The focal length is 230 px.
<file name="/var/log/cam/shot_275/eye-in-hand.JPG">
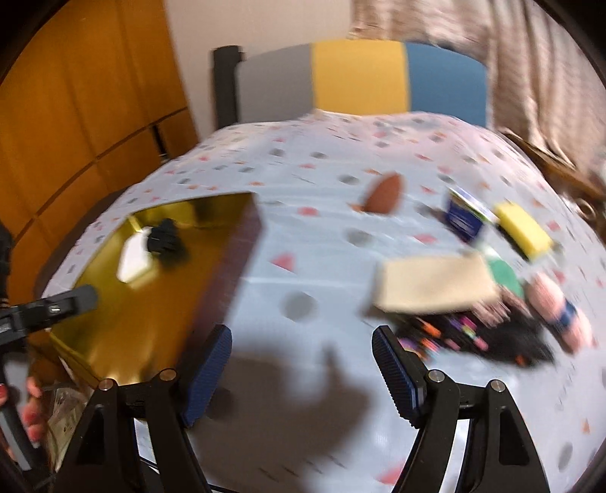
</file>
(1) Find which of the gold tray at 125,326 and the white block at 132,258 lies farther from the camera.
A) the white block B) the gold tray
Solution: A
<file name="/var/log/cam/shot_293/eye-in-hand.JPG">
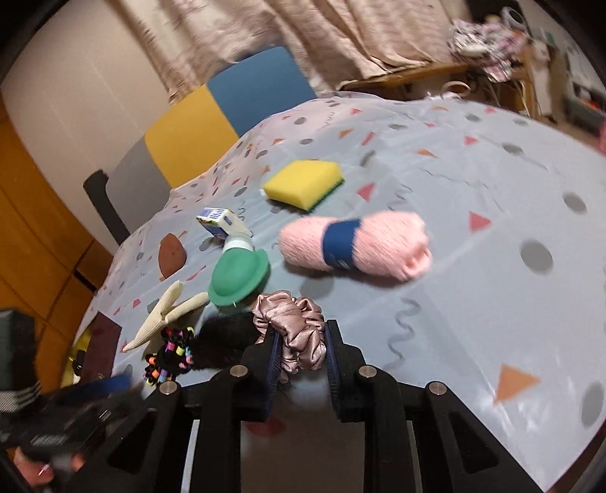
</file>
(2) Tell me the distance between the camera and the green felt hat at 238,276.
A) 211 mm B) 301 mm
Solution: A
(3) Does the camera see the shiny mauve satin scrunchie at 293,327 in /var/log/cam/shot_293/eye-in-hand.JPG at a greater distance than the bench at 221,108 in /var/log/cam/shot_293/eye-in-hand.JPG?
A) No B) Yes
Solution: A
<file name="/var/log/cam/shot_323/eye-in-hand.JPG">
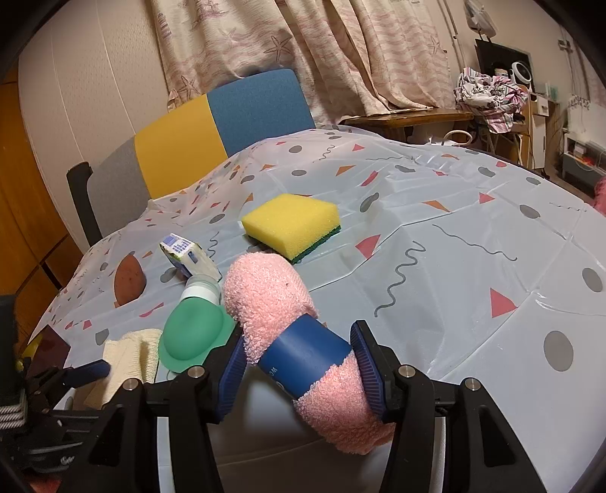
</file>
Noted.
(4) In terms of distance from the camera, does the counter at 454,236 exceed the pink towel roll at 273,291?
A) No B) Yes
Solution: B
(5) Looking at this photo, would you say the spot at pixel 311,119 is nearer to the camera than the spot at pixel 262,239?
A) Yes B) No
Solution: B
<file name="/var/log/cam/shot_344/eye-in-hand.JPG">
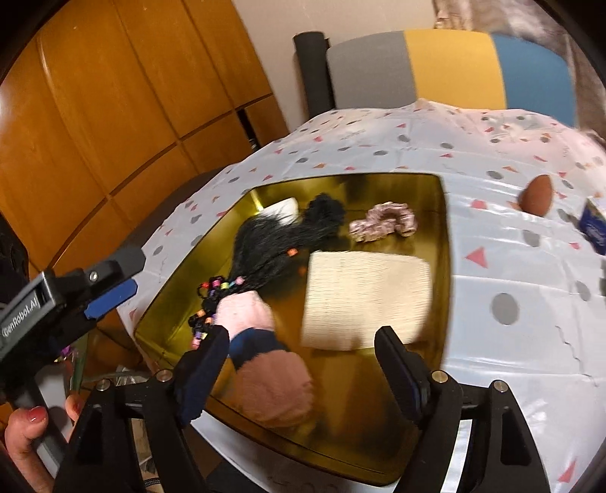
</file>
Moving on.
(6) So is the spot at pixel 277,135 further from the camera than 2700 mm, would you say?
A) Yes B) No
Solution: B
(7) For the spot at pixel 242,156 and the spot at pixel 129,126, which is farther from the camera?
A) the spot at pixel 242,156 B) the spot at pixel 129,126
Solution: A
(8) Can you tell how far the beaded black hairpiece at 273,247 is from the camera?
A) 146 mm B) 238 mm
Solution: B
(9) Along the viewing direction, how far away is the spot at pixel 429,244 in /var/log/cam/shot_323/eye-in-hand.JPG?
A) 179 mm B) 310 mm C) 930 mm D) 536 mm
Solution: A
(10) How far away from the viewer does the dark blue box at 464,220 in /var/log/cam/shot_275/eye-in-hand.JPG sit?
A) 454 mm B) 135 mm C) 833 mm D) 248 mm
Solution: D
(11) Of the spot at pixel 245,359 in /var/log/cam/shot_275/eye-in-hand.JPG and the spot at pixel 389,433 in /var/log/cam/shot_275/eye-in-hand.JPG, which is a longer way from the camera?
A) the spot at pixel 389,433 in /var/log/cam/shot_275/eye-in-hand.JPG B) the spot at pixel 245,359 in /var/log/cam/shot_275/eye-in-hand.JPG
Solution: B
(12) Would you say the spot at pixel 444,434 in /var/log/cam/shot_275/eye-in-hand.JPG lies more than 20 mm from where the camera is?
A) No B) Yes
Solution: B
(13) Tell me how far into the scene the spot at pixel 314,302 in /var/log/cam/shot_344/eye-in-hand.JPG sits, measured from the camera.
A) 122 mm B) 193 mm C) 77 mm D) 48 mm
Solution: B
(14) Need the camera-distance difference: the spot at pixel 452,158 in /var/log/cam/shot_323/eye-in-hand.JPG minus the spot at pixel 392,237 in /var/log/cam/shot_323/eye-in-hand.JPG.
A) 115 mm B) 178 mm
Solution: A
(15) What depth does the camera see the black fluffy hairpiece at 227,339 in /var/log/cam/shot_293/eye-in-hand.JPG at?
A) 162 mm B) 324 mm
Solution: A
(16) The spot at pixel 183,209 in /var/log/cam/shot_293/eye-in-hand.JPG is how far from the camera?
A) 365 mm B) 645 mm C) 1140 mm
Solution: B
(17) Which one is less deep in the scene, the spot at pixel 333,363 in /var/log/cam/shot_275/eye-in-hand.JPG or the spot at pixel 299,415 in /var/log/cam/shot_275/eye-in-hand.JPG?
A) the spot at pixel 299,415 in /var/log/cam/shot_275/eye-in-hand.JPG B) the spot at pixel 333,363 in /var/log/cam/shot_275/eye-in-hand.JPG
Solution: A
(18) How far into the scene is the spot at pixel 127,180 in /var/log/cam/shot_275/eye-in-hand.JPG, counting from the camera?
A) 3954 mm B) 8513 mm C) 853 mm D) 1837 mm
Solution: C
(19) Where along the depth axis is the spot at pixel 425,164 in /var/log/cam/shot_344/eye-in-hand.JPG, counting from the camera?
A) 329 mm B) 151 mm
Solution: A
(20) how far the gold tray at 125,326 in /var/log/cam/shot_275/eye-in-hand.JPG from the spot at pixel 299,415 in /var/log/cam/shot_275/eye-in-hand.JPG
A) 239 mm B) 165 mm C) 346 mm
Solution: A
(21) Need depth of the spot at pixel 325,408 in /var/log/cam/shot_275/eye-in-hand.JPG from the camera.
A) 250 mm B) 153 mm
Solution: B
